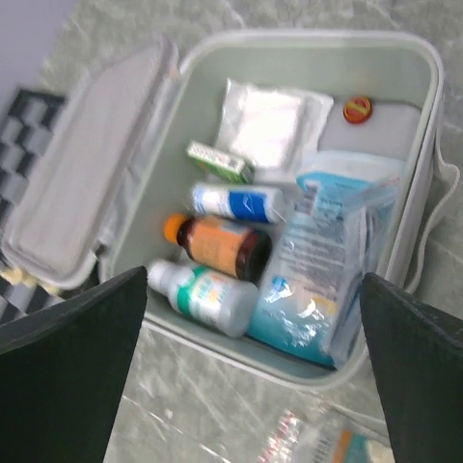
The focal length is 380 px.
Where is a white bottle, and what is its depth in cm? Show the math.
Position in the image: (202, 293)
Opposite edges: (191, 316), (208, 268)
Span in pixels = sqrt((208 - 191)**2 + (316 - 268)**2) = 51 px
Physical span ~ 4.2 cm
Distance from the camera = focal length * physical span / span in pixels = 380 * 4.2 / 51 = 31.3 cm
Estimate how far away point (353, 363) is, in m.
0.220
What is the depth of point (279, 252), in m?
0.316
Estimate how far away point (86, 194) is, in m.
0.333
